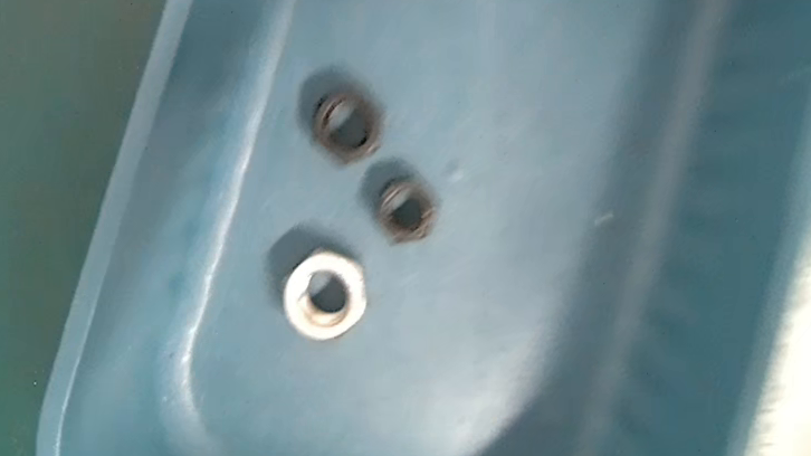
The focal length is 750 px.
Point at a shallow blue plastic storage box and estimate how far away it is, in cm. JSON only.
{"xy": [746, 165], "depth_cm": 20.8}
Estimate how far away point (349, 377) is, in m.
0.24
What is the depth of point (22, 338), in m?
0.23
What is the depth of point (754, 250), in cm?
19.4
